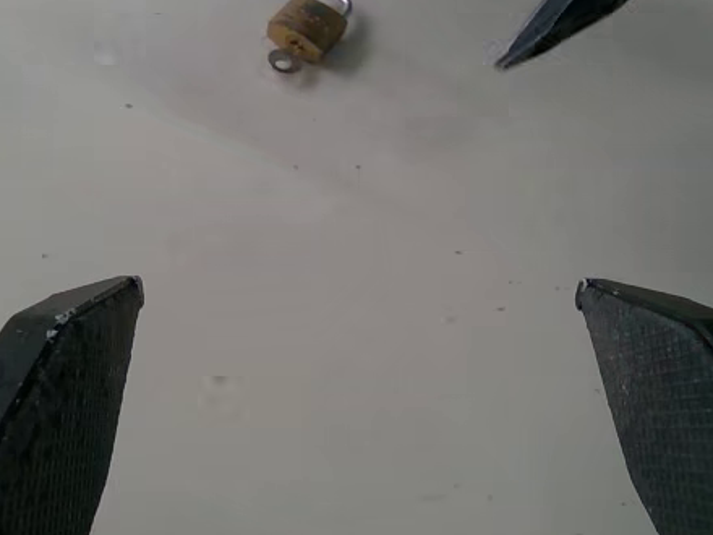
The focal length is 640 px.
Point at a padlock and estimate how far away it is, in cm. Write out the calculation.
Location: (307, 23)
Edges: (283, 6), (328, 50)
Apparent size = √((328 − 283)² + (50 − 6)²) = 63 px
True size ≈ 2.3 cm
Distance = focal length × true size ÷ apparent size = 640 × 2.3 ÷ 63 = 23.4 cm
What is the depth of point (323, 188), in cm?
19.8
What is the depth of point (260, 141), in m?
0.20
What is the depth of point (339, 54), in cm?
23.5
